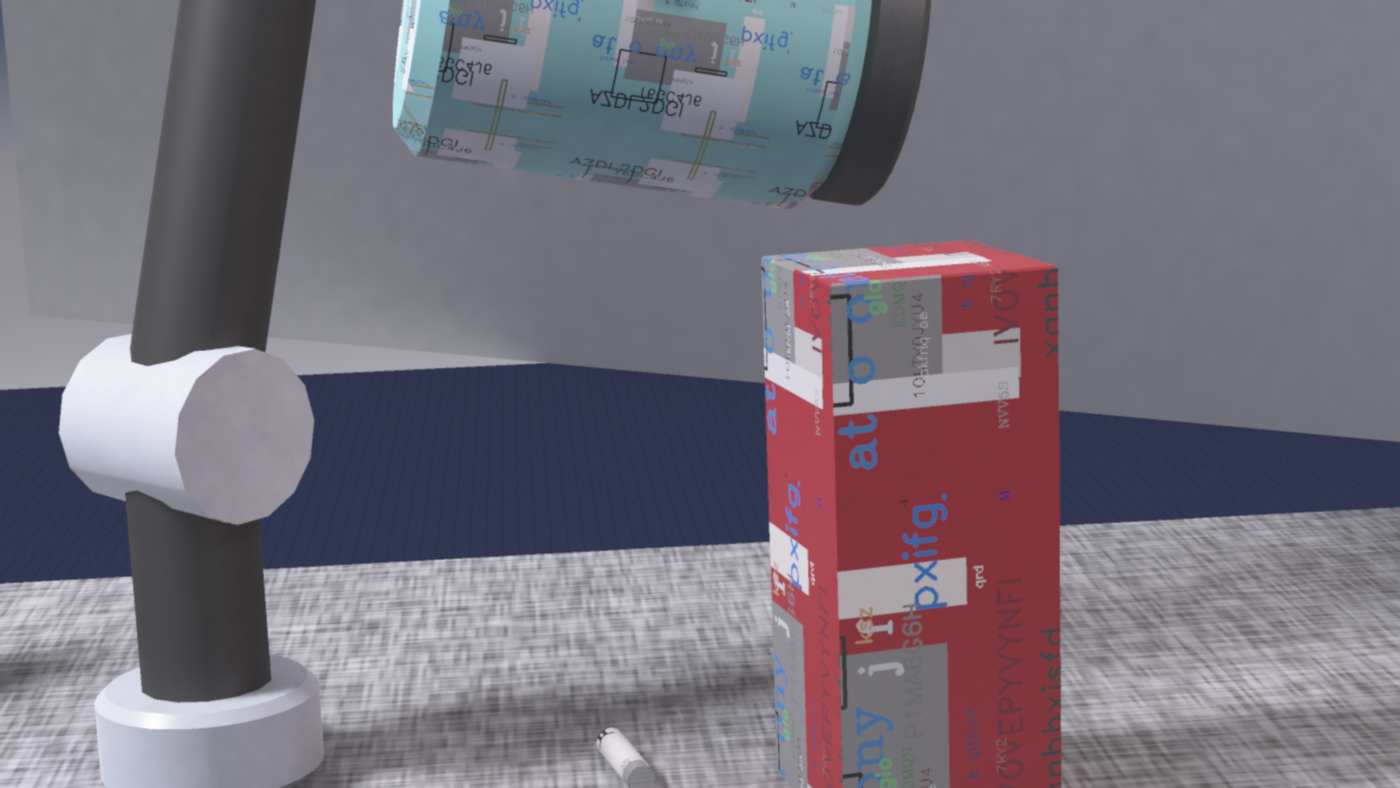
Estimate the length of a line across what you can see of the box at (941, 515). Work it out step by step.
Physical size ~ 10.2 cm
Edges: (769, 518), (1059, 513)
Size in pixels = sqrt((1059 - 769)**2 + (518 - 513)**2) = 290 px
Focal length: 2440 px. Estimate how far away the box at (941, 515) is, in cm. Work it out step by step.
Depth = focal length * physical size / size in pixels = 2440 * 10.2 / 290 = 85.8 cm
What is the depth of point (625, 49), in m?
0.567
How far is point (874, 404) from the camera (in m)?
0.779
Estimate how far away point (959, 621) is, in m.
0.801
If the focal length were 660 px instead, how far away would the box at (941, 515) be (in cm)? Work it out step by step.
Depth = focal length * physical size / size in pixels = 660 * 10.2 / 290 = 23.2 cm
